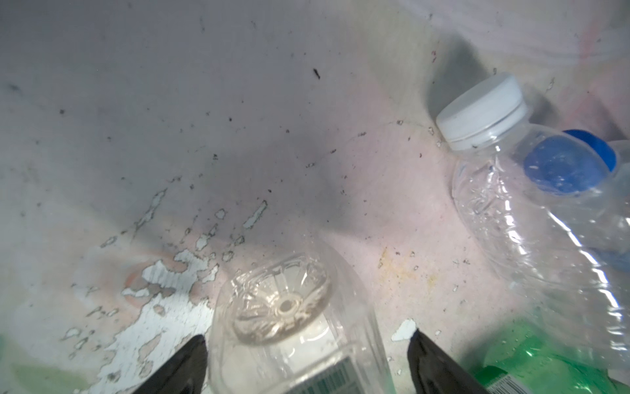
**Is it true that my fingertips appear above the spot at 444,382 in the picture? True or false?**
True.

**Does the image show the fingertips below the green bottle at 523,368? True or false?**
False.

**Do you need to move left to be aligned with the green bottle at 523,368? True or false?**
false

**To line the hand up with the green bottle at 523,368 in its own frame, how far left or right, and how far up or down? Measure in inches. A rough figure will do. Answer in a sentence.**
Move the gripper 7 in to the right and 4 in down.

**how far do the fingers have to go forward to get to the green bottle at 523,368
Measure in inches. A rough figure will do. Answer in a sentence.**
Measured along the approach axis, the fingertips are short of the green bottle at 523,368 by 2 in.

